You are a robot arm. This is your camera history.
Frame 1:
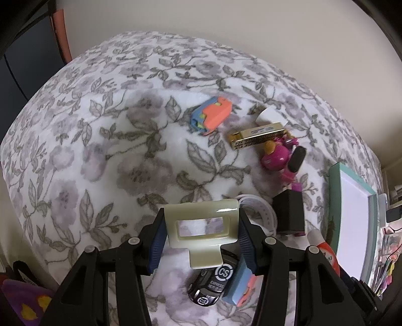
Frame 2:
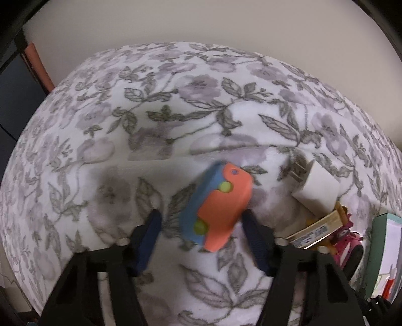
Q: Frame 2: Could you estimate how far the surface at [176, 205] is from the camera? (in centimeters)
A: The depth is 13.3 cm.
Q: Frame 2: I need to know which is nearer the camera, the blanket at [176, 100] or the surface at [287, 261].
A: Should be the surface at [287, 261].
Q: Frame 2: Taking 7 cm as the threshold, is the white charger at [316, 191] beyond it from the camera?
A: Yes
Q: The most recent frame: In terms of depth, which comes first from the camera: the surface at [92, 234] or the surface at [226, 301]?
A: The surface at [226, 301] is the nearer one.
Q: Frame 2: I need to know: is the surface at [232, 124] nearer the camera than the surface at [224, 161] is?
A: No
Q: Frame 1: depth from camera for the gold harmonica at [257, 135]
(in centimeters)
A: Close to 19.2 cm.
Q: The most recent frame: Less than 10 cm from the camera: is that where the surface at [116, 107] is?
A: No
